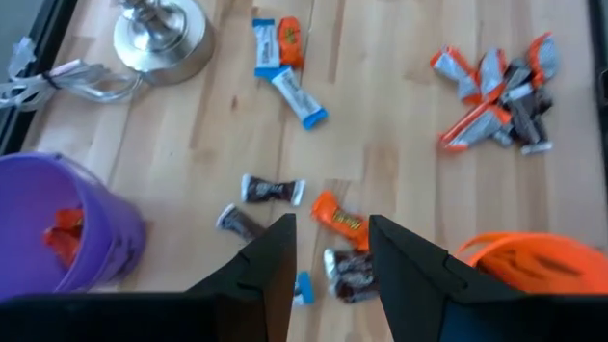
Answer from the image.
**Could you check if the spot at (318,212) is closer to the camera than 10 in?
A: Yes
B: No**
B

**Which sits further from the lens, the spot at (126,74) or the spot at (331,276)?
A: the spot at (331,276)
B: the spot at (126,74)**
B

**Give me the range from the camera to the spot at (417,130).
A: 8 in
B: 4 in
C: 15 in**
C

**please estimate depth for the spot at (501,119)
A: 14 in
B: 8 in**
A

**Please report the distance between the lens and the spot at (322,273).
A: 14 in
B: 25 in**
A

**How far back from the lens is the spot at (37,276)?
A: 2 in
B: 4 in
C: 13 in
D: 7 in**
C

